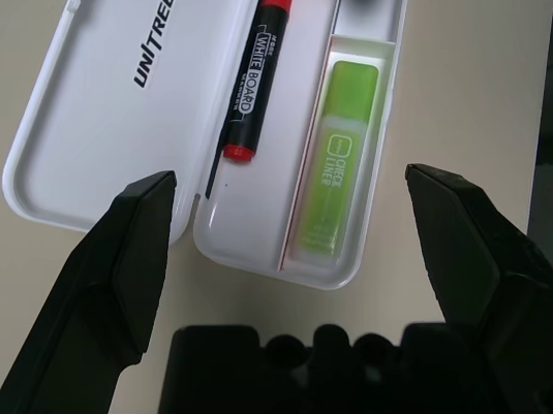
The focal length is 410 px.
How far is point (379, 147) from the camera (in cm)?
22.1
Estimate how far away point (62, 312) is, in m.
0.07
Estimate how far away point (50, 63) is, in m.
0.16
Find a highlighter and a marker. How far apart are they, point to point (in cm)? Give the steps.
Highlighter: at (324, 208), depth ~ 20.6 cm
Marker: at (250, 98), depth ~ 22.3 cm
Offset in the image plane ~ 7.0 cm
Depth offset = 22.3 - 20.6 = 1.7 cm
Straight-line distance = sqrt(offset in the image plane**2 + depth offset**2) = sqrt(7.0**2 + 1.7**2) = 7.2 cm
